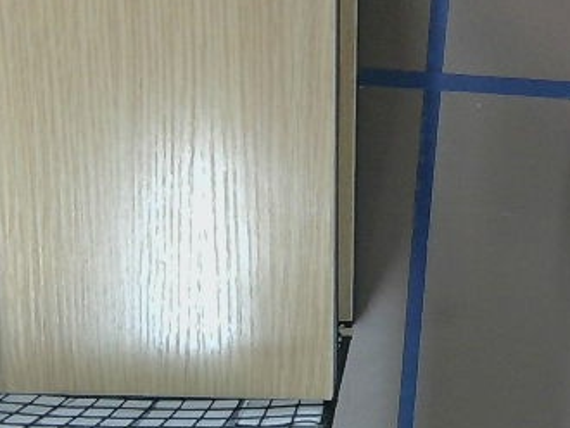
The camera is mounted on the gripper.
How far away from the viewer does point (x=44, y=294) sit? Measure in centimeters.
42.6 cm
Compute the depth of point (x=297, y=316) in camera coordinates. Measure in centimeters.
44.7 cm
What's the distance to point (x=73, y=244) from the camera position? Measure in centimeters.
42.5 cm
